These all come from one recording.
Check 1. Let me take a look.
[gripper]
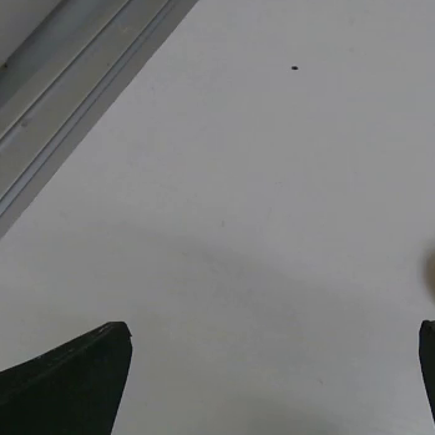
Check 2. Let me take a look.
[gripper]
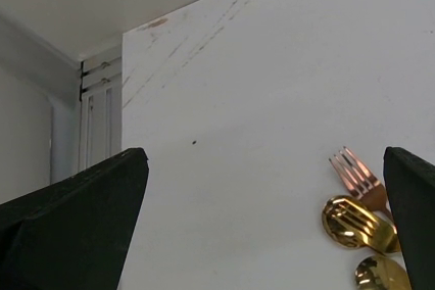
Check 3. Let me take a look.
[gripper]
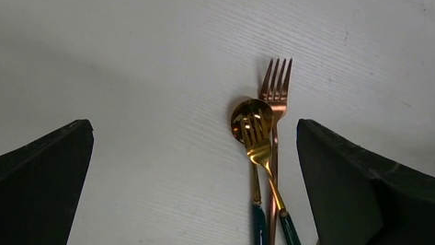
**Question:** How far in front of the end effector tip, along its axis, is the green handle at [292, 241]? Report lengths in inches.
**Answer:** 0.8

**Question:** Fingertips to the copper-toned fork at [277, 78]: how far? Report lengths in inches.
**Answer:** 7.6

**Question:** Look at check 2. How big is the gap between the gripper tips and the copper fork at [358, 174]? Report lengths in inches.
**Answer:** 9.0

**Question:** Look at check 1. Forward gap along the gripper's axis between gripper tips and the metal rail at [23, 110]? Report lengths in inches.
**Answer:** 8.2

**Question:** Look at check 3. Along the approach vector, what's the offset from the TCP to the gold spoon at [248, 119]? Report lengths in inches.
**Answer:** 3.7

